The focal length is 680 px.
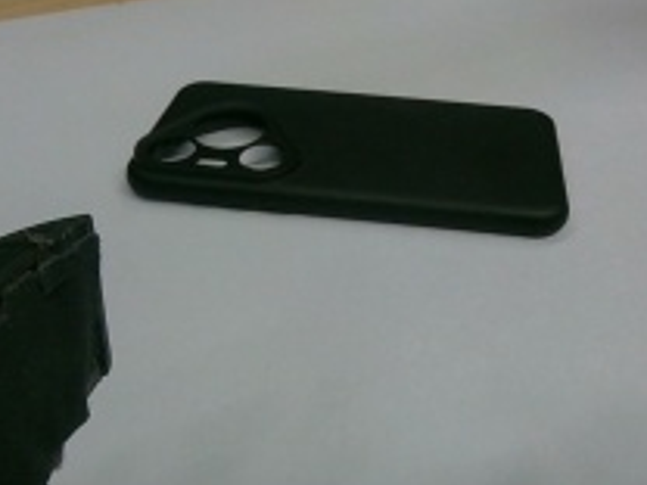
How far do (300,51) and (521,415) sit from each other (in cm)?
23.1

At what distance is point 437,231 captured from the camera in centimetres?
24.1

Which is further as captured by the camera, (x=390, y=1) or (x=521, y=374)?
(x=390, y=1)

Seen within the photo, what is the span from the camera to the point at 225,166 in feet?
0.83

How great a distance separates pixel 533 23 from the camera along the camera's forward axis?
374 mm

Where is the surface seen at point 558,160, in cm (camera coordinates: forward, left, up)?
(25.7, -9.2, 3.2)

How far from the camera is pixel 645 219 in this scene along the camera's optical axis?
0.24 m

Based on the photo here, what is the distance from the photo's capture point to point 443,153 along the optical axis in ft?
0.85

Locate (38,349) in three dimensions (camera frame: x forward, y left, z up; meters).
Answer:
(0.077, 0.031, -0.012)

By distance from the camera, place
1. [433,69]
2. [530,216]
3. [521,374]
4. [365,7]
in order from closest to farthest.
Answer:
[521,374]
[530,216]
[433,69]
[365,7]

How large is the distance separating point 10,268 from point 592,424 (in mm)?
157

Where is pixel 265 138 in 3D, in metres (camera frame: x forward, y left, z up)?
(0.267, 0.022, 0.041)

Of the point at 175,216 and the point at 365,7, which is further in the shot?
the point at 365,7

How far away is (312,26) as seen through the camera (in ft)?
1.22

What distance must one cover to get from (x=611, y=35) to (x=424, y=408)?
271 mm

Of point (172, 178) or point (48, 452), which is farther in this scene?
point (172, 178)

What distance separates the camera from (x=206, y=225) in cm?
24.6

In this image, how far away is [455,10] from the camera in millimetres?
387

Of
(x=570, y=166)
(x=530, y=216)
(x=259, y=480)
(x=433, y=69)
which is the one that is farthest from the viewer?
(x=433, y=69)

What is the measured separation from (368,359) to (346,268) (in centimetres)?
3.8

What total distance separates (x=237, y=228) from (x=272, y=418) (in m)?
0.08

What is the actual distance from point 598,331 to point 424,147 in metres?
0.10

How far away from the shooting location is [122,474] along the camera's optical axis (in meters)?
0.17
